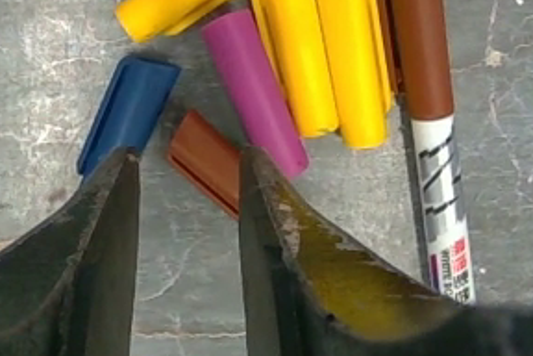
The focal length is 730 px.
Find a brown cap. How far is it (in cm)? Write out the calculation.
Pixel: (206, 156)
Opposite edges: (195, 183), (230, 143)
Span in pixels = sqrt((230 - 195)^2 + (183 - 143)^2) = 53 px
Actual span ≈ 1.3 cm
Distance from the camera = focal length * actual span / span in pixels = 730 * 1.3 / 53 = 17.9 cm
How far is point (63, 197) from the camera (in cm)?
18.5
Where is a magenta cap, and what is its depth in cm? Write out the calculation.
Pixel: (230, 36)
Opposite edges: (233, 105), (280, 87)
Span in pixels = sqrt((280 - 233)^2 + (105 - 87)^2) = 50 px
Actual span ≈ 1.2 cm
Distance from the camera = focal length * actual span / span in pixels = 730 * 1.2 / 50 = 17.5 cm
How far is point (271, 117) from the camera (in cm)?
17.0
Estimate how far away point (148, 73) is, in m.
0.170
